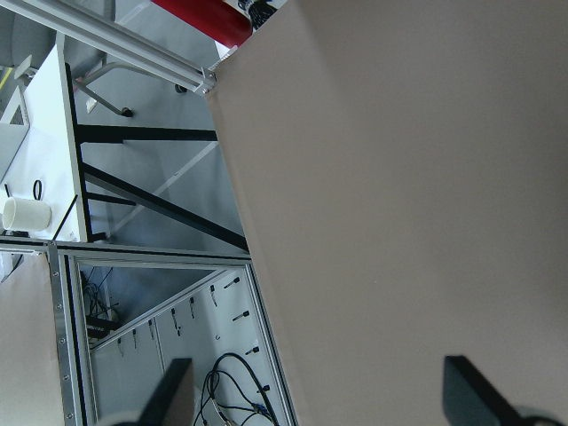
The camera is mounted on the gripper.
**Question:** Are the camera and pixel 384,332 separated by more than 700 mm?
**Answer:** Nope

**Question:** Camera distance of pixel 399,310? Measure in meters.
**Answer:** 0.463

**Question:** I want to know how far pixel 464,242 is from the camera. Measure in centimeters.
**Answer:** 43.2

